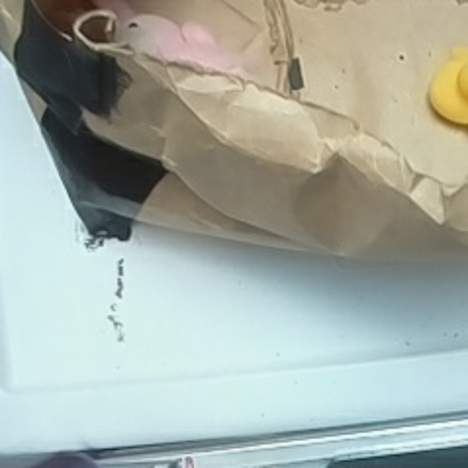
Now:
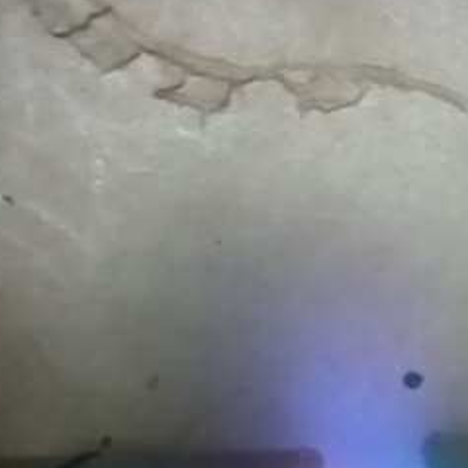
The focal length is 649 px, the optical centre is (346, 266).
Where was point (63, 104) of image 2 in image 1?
[305, 17]
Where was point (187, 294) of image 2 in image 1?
[345, 50]
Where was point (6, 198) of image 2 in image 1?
[299, 41]
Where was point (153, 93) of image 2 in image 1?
[324, 9]
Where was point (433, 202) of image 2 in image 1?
[394, 14]
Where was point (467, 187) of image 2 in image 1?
[400, 9]
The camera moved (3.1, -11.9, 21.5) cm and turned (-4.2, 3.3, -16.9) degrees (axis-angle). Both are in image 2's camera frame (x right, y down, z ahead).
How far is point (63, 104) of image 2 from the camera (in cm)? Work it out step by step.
Match in image 1: (305, 17)
Lens distortion: too large to triangulate
Depth ≈ 6.6 cm
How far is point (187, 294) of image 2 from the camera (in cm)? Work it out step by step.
Match in image 1: (345, 50)
Lens distortion: small
With the camera's turn undone = (345, 50) rotated by (4.2, -3.3, 16.9) degrees = (379, 1)
Parallax in y = 1 − 294 = -293 px
Pixels from centre = 1 − 266 = -265 px
Depth = (focal length × move down − pixels from centre × move ahead) / parallax = (649 × (-11.9) − (-265) × 21.5) / (-293) = (-7723.1 − (-5697.5)) / (-293) = -2025.6 / (-293) = 6.9 cm
